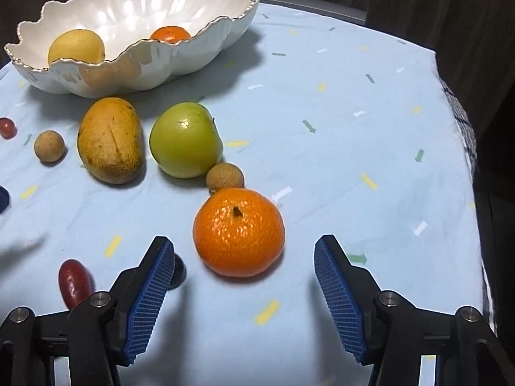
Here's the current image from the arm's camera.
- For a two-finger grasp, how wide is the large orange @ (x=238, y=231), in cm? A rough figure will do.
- To grasp the large orange @ (x=238, y=231), the gripper must open about 5 cm.
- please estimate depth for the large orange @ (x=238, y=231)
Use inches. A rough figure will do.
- From where the picture was taken, the large orange @ (x=238, y=231) is about 5 in away.
